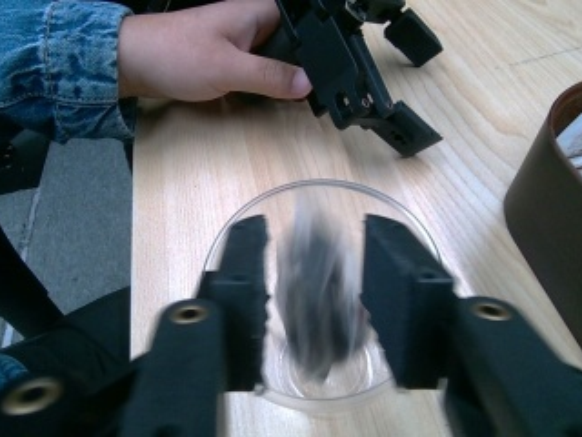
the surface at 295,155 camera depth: 26.6 cm
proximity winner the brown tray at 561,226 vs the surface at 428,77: the brown tray at 561,226
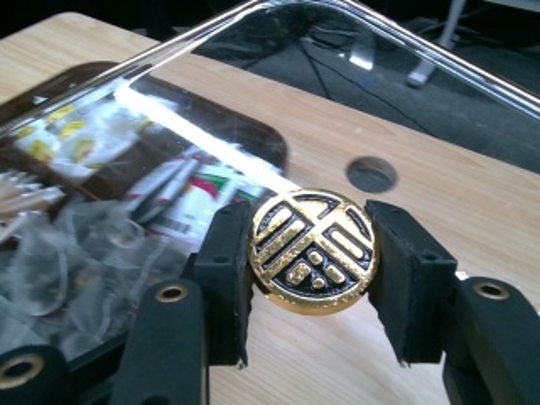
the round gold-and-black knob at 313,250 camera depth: 8.8 cm
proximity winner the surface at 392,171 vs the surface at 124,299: the surface at 124,299
